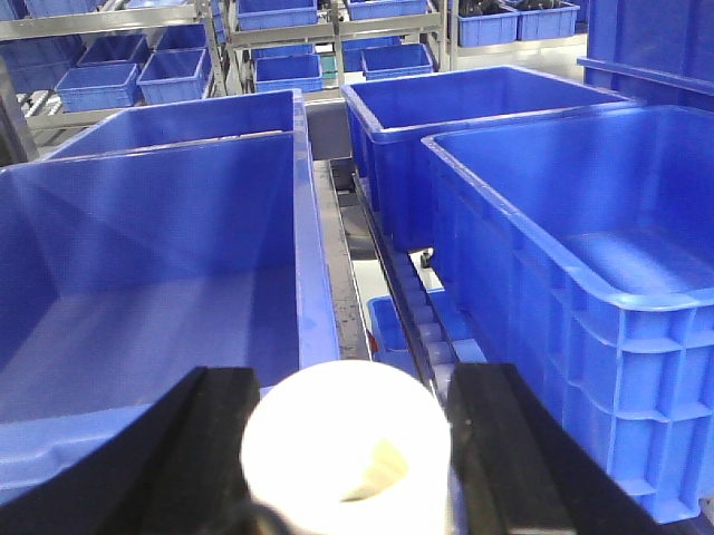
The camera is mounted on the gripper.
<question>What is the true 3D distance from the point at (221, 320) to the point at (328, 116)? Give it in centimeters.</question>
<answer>66.0</answer>
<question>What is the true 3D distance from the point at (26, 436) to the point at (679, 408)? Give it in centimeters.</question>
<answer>33.3</answer>
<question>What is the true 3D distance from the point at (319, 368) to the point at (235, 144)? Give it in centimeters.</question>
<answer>55.5</answer>
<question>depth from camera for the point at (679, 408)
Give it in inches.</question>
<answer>12.5</answer>
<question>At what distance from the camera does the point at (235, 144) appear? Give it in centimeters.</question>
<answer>62.8</answer>
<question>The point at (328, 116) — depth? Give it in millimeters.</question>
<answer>1146</answer>
